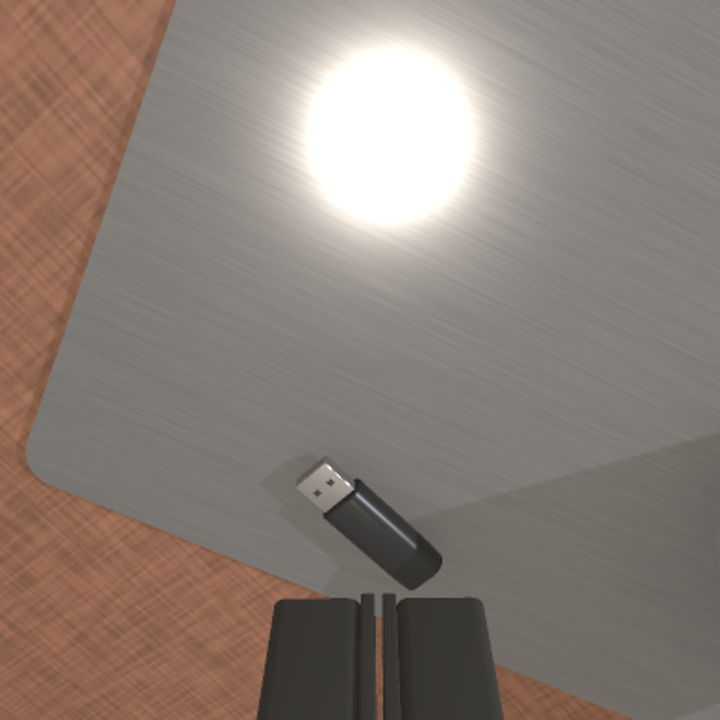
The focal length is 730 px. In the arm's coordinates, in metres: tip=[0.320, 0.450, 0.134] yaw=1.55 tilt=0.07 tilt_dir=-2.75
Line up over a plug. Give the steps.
Plug: pixel (371, 524)
Where the gripper would land: (385, 371)
Offset right in the picture ~ -0.005 m
Offset up in the picture ~ -0.043 m
Picture right, in the arm's axes = (cos(yaw), sin(yaw)) = (cos(1.55), sin(1.55)) = (0.021, 1.000)
Picture up, in the arm's axes = (-sin(yaw), cos(yaw)) = (-1.000, 0.021)
Move = offset right * picture right + offset up * picture up = -0.005 * (0.021, 1.000) + (-0.043) * (-1.000, 0.021) = (0.043, -0.006) m
Target = tip + move = (0.320, 0.450) + (0.043, -0.006) = (0.363, 0.444) m
Distance to move = sqrt(0.043**2 + (-0.006)**2) = 0.043 m
Lined up before moving (within 0.02 m)? 0.043 >= 0.02, so no
